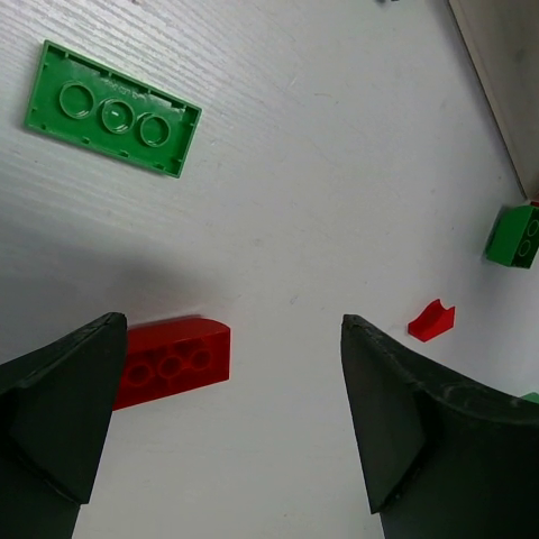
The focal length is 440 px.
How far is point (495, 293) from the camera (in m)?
0.379
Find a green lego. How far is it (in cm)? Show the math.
Position in the image: (88, 106)
Endpoints: (35, 84), (191, 137)
Span in pixels = √((191 - 35)² + (137 - 84)²) = 165 px
True span ≈ 6.3 cm
Distance from the camera = focal length × true span / span in pixels = 440 × 6.3 / 165 = 16.8 cm
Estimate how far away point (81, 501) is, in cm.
11.2
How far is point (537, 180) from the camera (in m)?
0.346
